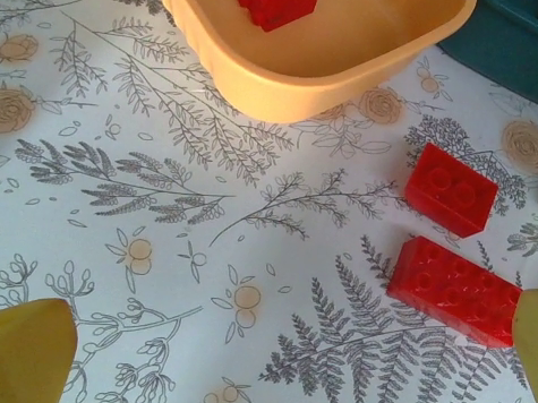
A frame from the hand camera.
> Sorting the long red brick at pixel (453, 289) and the shorter red brick at pixel (451, 189) by pixel row counted from the top, smallest first, which ends up first in the list: the shorter red brick at pixel (451, 189) or the long red brick at pixel (453, 289)?
[a] the shorter red brick
[b] the long red brick
a
> With y measured upward from the image's bottom edge, which of the shorter red brick at pixel (451, 189) or the long red brick at pixel (453, 289) comes first when sorting by y descending?
[a] the shorter red brick
[b] the long red brick
a
